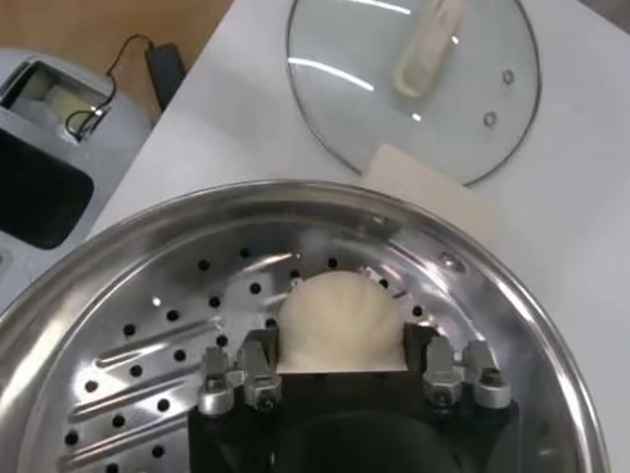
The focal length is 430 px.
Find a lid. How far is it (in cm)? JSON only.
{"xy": [413, 82], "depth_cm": 40.4}
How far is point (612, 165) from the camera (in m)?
0.473
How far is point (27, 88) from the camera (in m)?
0.949
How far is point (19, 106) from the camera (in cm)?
95.1
